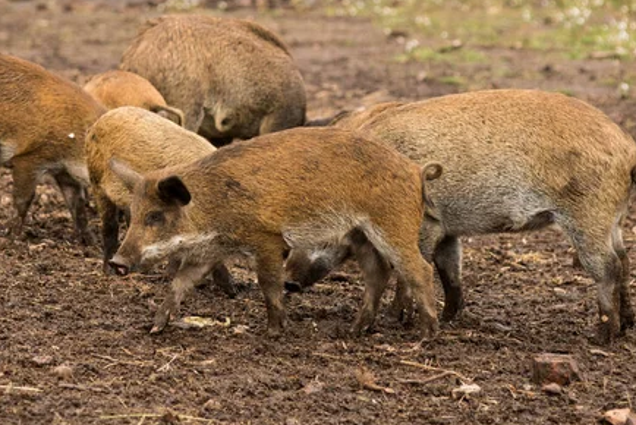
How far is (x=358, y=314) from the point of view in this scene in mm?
13532

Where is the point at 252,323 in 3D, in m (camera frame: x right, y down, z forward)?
(-0.32, 0.54, 13.87)

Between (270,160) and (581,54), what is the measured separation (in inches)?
722

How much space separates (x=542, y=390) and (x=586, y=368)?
32.0 inches

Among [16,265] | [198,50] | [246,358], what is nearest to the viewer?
[246,358]

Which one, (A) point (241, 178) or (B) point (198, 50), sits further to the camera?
(B) point (198, 50)

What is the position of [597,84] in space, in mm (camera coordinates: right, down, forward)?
(2762, -1269, 28121)

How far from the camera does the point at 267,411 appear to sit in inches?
446

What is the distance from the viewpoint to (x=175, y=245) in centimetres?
1298

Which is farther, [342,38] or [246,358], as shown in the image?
[342,38]

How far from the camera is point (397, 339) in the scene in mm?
13575

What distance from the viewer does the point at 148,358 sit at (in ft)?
40.8

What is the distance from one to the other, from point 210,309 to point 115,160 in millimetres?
894

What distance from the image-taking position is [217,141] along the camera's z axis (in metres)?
20.5

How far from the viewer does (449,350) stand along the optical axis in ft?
43.1

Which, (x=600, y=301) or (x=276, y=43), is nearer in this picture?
(x=600, y=301)

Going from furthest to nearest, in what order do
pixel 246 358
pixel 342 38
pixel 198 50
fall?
pixel 342 38 → pixel 198 50 → pixel 246 358

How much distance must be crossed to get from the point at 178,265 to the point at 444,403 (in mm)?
3525

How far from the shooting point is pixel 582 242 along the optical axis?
13329 mm

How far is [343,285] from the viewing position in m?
15.8

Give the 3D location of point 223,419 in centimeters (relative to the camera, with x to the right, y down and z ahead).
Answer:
(-37, 81, 1107)

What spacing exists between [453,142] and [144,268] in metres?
1.74

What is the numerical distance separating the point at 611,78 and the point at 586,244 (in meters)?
15.4
